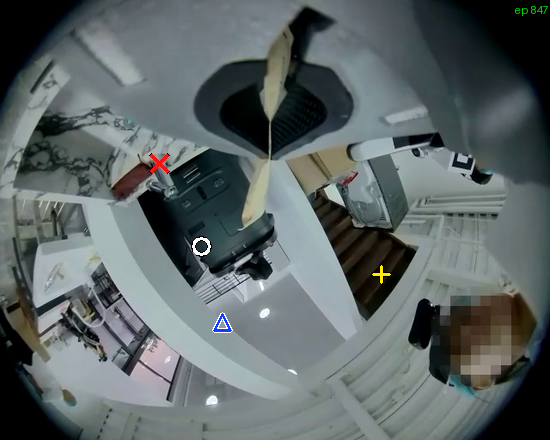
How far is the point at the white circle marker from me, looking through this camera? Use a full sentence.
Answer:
In camera coordinates, the point at the white circle marker has a depth of 73.9 cm.
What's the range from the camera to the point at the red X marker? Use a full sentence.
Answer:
In camera coordinates, the point at the red X marker has a depth of 32.0 cm.
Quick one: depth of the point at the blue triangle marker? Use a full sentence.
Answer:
The picture puts the point at the blue triangle marker at a depth of 66.5 cm.
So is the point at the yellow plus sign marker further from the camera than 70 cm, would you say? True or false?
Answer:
true
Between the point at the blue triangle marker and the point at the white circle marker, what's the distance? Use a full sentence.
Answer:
The straight-line distance between the point at the blue triangle marker and the point at the white circle marker is 50.1 cm.
